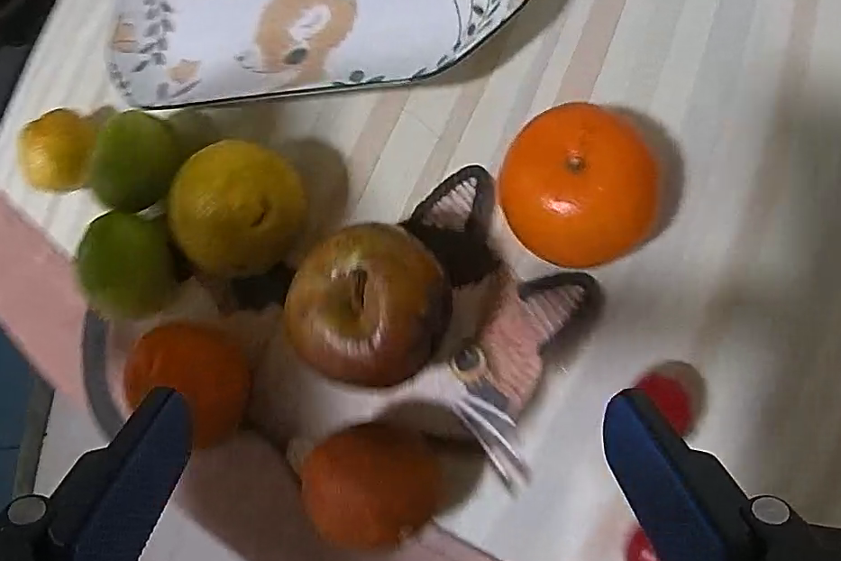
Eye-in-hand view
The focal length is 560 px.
1. If the orange at 578,175 were nudged slightly to the left from the camera's view, would the orange at 578,175 and the brownish apple end up further apart or closer together?
closer together
2. If this photo were mirrored by mistake, on which side of the orange at 578,175 would the brownish apple appear, left or right?
right
